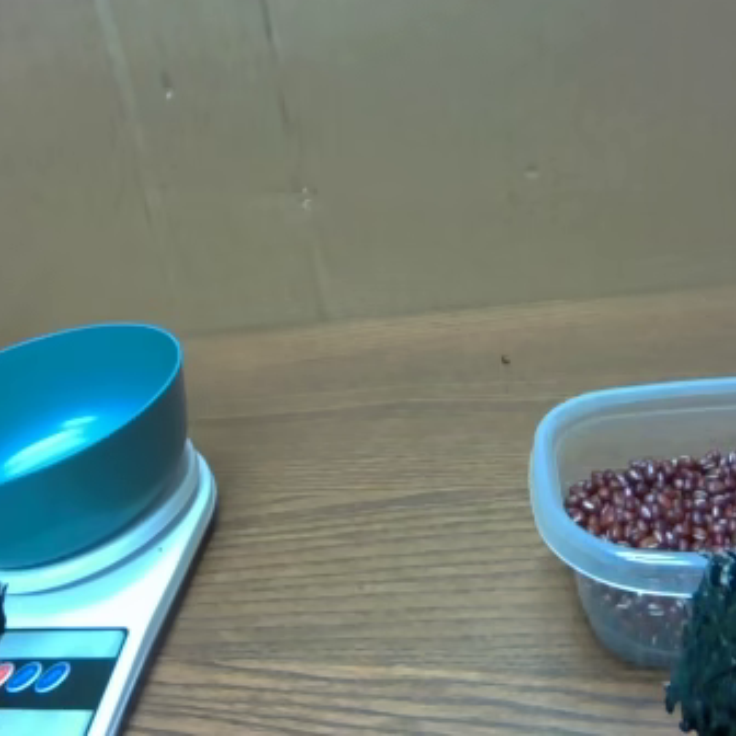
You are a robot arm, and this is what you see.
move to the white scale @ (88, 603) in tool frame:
left 13cm, down 19cm, forward 18cm
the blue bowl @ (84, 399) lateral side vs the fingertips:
left
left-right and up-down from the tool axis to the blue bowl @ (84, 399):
left 17cm, down 15cm
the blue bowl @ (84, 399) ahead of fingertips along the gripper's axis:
32cm
